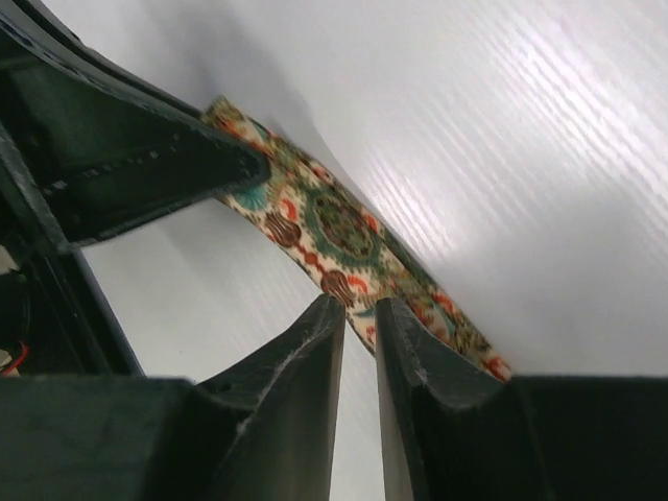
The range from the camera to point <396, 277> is 7.2 inches.
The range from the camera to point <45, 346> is 12.1 inches.
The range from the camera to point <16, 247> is 6.0 inches.
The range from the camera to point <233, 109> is 7.4 inches.
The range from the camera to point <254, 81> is 8.8 inches.
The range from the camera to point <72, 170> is 6.5 inches.
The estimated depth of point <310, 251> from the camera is 7.7 inches.
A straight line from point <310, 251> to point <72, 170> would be 3.6 inches long.
